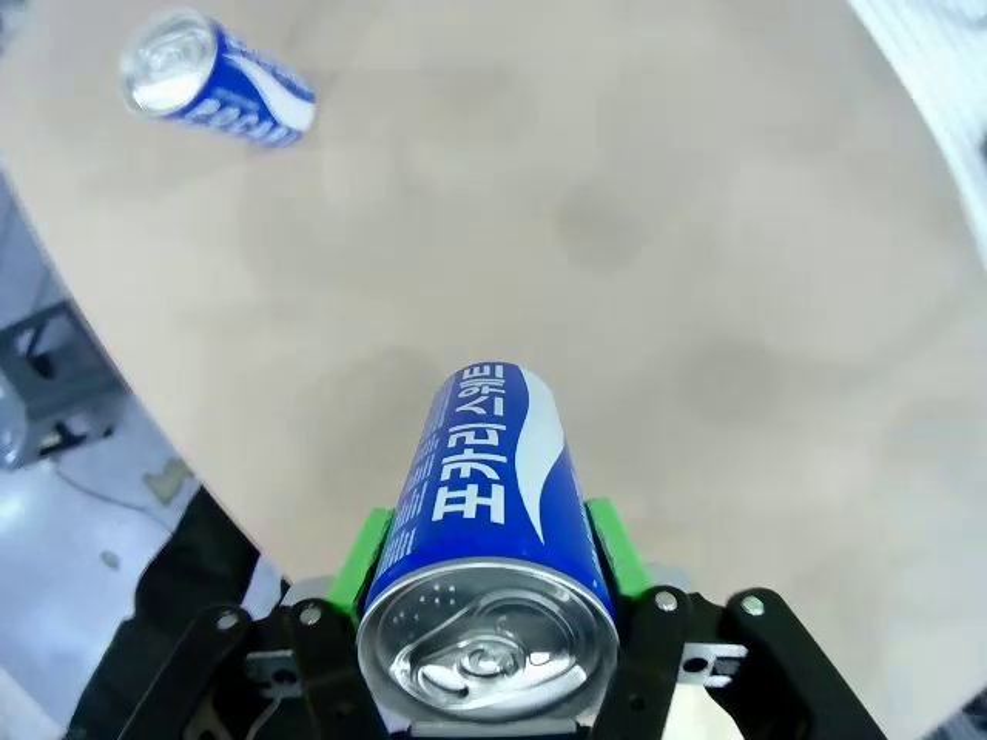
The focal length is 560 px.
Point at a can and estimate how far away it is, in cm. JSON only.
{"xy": [488, 620], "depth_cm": 10.0}
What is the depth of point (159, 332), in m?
0.355
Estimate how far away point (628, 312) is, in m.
0.336
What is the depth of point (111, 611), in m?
1.517
